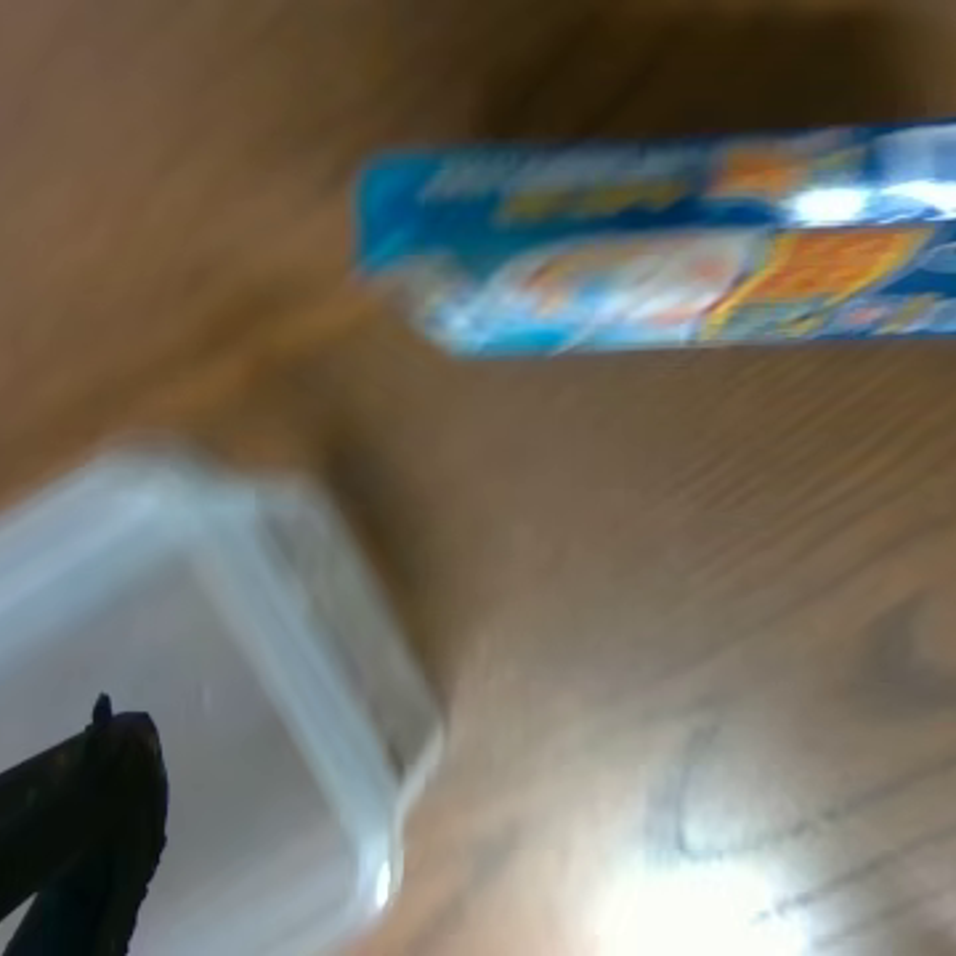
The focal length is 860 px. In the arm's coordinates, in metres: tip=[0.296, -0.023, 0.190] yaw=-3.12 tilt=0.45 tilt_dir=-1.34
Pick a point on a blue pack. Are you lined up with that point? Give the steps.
Blue pack: at (856, 229)
Spot straight below the gripper: (649, 586)
Offset right in the picture ≈ 0.050 m
Offset up in the picture ≈ 0.092 m
Picture right, in the arm's axes = (cos(yaw), sin(yaw)) = (cos(-3.12), sin(-3.12)) = (-1.000, -0.022)
Picture up, in the arm's axes = (-sin(yaw), cos(yaw)) = (0.022, -1.000)
Move = offset right × picture right + offset up × picture up = 0.050 × (-1.000, -0.022) + 0.092 × (0.022, -1.000) = (-0.048, -0.093) m
Goal = tip + move = (0.296, -0.023) + (-0.048, -0.093) = (0.248, -0.116) m
Distance to move = √((-0.048)² + (-0.093)²) = 0.105 m
Lined up (within 0.02 m)? 0.105 ≥ 0.02, so no
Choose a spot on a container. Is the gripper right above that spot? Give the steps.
Container: at (165, 588)
Spot straight below the gripper: (649, 586)
Offset right in the picture ≈ -0.175 m
Offset up in the picture ≈ -0.003 m
Picture right, in the arm's axes = (cos(yaw), sin(yaw)) = (cos(-3.12), sin(-3.12)) = (-1.000, -0.022)
Picture up, in the arm's axes = (-sin(yaw), cos(yaw)) = (0.022, -1.000)
Move = offset right × picture right + offset up × picture up = -0.175 × (-1.000, -0.022) + (-0.003) × (0.022, -1.000) = (0.175, 0.007) m
Goal = tip + move = (0.296, -0.023) + (0.175, 0.007) = (0.471, -0.016) m
Distance to move = √(0.175² + 0.007²) = 0.175 m
Lined up (within 0.02 m)? 0.175 ≥ 0.02, so no
